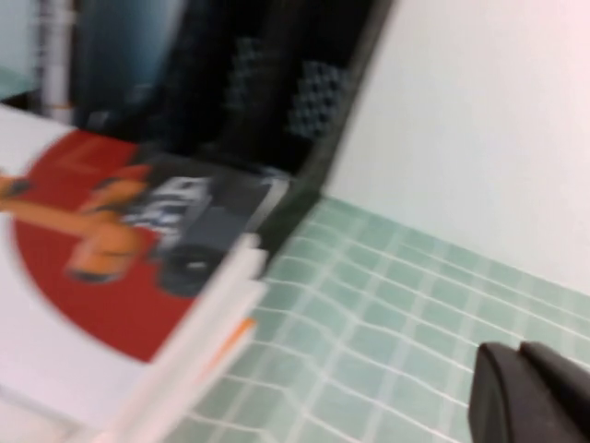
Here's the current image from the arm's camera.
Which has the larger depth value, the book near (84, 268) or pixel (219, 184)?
pixel (219, 184)
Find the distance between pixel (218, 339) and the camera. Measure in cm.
33.1
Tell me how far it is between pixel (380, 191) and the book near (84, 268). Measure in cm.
39.7
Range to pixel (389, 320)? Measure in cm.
48.9
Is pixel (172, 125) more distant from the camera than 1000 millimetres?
no
